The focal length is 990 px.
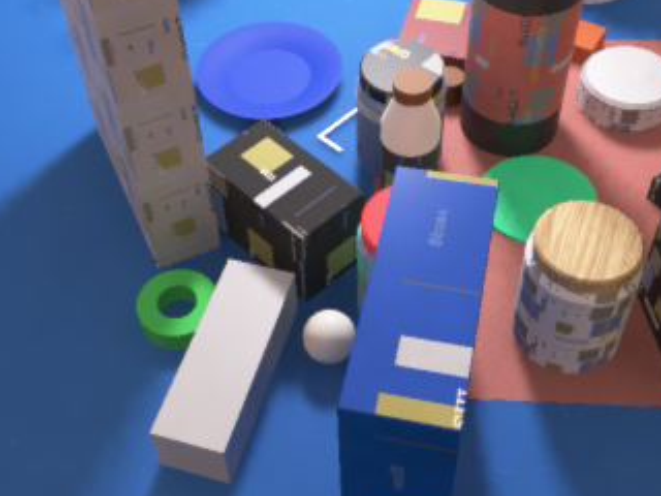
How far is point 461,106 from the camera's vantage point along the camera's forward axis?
895 millimetres

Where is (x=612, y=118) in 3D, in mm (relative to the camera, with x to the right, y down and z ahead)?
(250, -115, 886)

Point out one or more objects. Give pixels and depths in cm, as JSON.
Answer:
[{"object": "block", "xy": [226, 370], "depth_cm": 69.8}, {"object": "box", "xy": [412, 377], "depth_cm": 49.4}, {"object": "ball", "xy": [329, 337], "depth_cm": 72.5}]

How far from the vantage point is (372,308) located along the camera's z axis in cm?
52.0

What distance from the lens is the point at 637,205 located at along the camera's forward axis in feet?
2.767

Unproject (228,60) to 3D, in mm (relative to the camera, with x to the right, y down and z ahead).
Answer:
(-101, -184, 966)

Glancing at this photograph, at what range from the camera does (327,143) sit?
89.6cm

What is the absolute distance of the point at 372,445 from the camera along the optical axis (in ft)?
1.658

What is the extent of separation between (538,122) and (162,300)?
1.160 feet

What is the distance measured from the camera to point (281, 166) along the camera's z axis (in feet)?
2.539

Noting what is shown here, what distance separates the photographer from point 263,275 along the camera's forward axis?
0.750m

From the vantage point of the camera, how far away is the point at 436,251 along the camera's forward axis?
54.3 cm
